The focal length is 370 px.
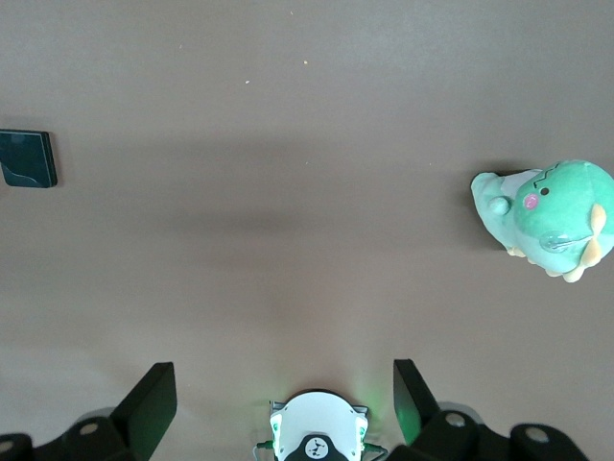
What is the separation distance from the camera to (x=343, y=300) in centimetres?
62.3

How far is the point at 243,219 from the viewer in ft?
1.901

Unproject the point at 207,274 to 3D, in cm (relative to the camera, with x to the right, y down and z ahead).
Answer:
(-16.9, 7.0, 61.8)

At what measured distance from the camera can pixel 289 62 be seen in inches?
19.45

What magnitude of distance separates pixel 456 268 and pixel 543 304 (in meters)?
0.165

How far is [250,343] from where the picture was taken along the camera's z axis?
66.5cm

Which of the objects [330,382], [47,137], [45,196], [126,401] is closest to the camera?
[126,401]

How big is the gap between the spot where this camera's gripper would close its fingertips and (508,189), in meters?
0.412

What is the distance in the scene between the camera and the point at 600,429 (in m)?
0.697

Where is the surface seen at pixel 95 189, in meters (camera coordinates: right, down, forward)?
(-0.333, -0.066, 0.574)

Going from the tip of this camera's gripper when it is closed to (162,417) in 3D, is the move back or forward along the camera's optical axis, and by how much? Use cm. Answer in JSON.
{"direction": "back", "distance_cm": 2.7}

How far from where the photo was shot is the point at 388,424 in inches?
28.40

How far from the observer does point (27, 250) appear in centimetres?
62.0

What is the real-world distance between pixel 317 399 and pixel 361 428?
0.104m

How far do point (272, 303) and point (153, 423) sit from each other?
20.03 inches

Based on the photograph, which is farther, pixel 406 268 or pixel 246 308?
pixel 246 308

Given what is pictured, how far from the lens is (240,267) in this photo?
610 mm

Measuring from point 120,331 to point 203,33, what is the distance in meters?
0.524

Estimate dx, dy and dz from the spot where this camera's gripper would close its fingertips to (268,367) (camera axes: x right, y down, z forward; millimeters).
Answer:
(-65, 190, 520)

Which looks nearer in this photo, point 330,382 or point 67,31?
point 67,31

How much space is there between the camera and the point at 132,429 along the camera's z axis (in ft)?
0.375

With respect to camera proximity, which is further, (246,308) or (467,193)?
(246,308)

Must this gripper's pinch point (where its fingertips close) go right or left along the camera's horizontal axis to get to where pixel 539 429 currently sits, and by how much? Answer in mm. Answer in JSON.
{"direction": "right", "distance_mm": 70}

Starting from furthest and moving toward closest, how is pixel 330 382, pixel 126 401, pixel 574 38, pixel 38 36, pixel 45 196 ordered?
pixel 330 382, pixel 45 196, pixel 38 36, pixel 574 38, pixel 126 401

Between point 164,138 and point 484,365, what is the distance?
0.653 metres

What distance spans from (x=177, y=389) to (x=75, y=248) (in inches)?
12.84

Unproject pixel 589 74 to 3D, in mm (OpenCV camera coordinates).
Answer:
(365, -205, 479)
